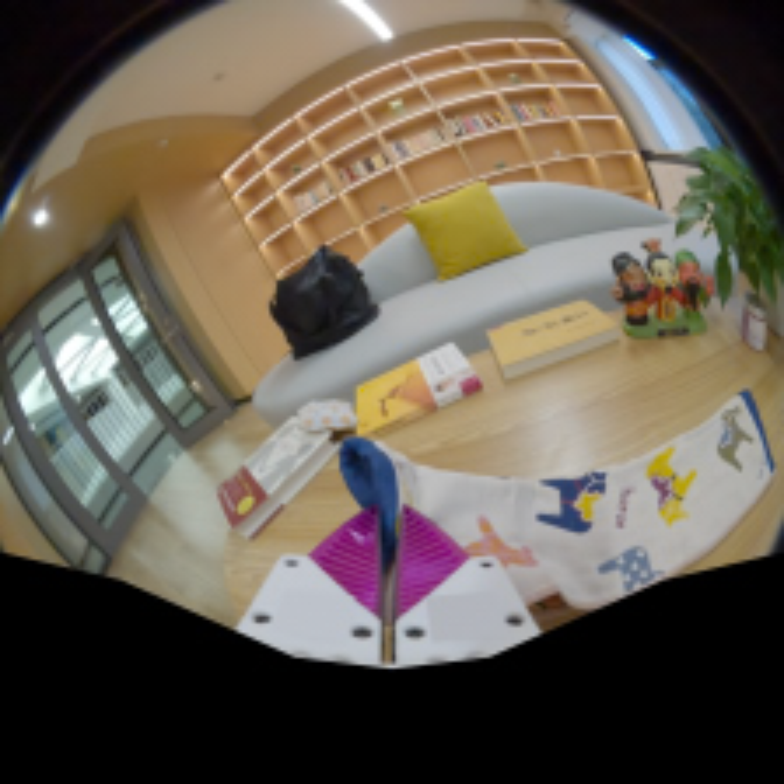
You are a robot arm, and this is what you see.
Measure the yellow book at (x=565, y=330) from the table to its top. 2.7 cm.
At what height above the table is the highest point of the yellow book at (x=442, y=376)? 2.1 cm.
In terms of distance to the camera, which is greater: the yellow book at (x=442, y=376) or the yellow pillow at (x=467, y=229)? The yellow pillow.
